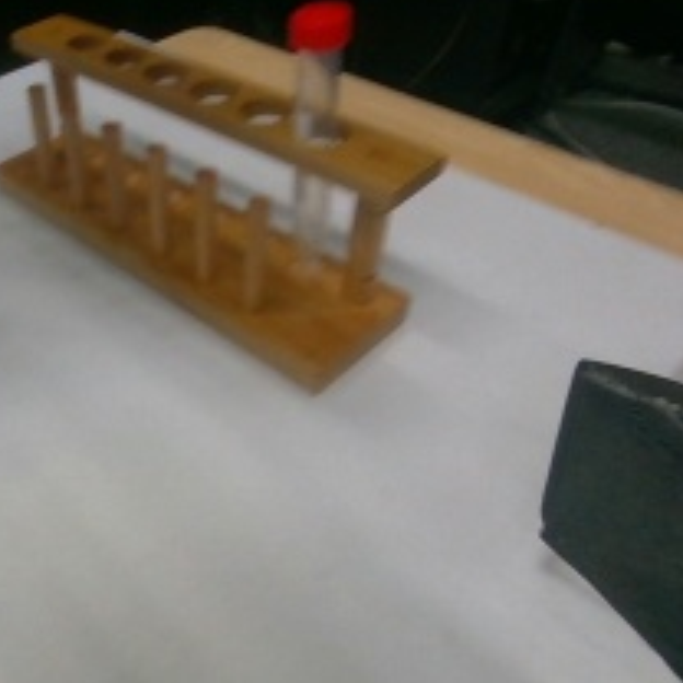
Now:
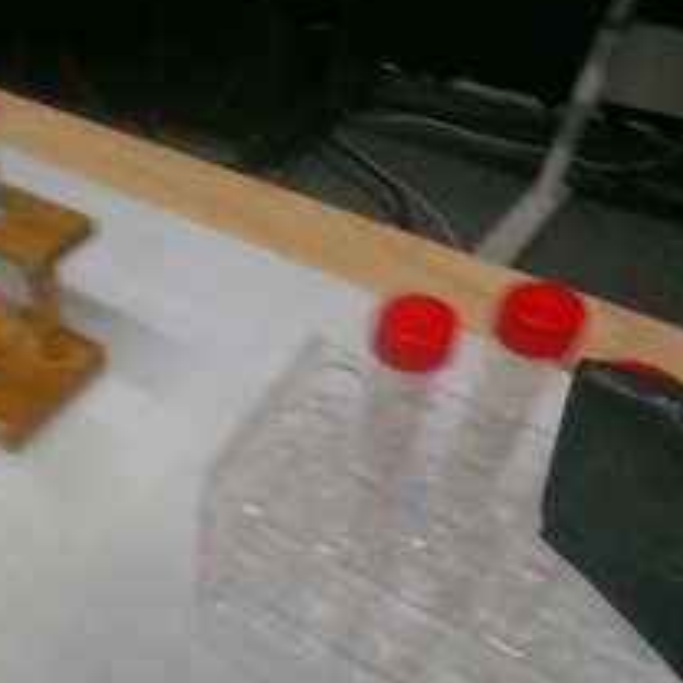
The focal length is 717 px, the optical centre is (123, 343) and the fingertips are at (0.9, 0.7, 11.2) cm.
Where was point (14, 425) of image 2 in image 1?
[322, 366]
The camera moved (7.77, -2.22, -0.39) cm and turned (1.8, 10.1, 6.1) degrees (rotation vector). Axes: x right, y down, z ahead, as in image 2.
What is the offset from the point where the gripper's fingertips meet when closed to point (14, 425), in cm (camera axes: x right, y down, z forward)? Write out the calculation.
Match in image 1: (322, 366)
Lens distortion: small
Without the rotation = (322, 366) rotated by (-1.8, -10.1, -6.1) degrees = (194, 373)
Shift in x = 194 − 14 = 180 px
Pixels from centre = 194 − 123 = 71 px
Depth = (focal length × move right − pixels from centre × move ahead) / shift = (717 × 7.77 − 71 × (-0.39)) / 180 = (5571.09 − (-27.69)) / 180 = 5598.78 / 180 = 31.1 cm
Right of the camera = (x − centre x) × depth / focal length = (14 − 123) × 31.1 / 717 = -4.7 cm
Down from the camera = (y − centre y) × depth / focal length = (425 − 343) × 31.1 / 717 = 3.6 cm
From the fingertips = (right, down, depth) − fingertips = (-4.7, 3.6, 31.1) − (0.9, 0.7, 11.2) = (-5.6, 2.9, 19.9) cm
Between the fingers? no
